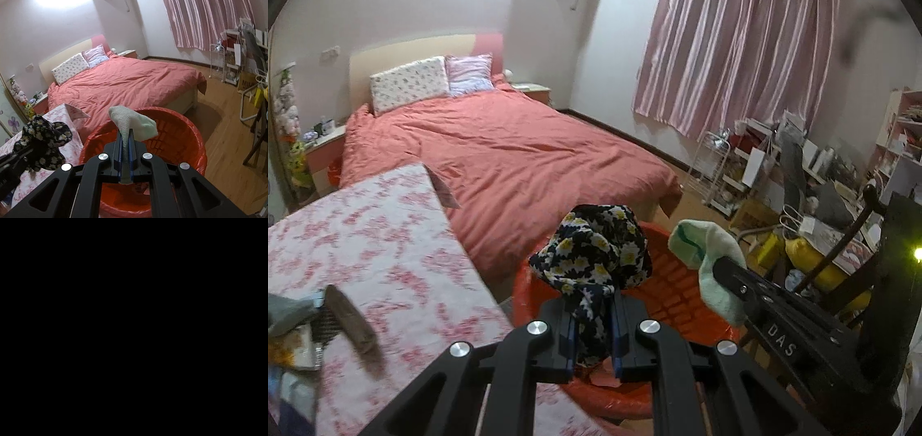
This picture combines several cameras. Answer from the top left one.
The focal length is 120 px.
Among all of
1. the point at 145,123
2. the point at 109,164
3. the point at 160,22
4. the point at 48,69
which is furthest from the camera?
the point at 160,22

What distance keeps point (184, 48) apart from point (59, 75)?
97.94 inches

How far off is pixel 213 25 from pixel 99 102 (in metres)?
2.003

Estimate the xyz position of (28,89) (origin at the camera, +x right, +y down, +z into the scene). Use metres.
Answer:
(-2.081, -0.355, 1.652)

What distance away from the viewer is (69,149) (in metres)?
0.265

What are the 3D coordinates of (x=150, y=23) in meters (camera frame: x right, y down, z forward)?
(0.432, -2.009, 2.296)

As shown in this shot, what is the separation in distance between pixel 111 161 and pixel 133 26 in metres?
3.150

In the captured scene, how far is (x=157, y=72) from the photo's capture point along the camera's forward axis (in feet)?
3.580

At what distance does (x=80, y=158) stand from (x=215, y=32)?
219.4cm

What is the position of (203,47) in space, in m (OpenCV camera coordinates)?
(1.244, -1.037, 1.640)

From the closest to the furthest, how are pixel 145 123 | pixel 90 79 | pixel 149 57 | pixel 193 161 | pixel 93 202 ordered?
pixel 93 202 → pixel 145 123 → pixel 193 161 → pixel 90 79 → pixel 149 57

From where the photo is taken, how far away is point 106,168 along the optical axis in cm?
7.2

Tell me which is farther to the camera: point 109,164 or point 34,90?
point 34,90

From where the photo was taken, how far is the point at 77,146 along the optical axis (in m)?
0.303

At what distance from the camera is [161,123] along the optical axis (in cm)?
33.1

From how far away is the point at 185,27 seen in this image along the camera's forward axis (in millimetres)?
1694

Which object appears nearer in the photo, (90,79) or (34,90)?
(90,79)

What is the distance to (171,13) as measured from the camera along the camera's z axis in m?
1.722

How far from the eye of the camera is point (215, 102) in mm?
1206

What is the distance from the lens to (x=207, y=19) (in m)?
1.245

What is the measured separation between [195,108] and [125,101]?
0.855m

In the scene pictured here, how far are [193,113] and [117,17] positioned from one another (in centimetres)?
254.8
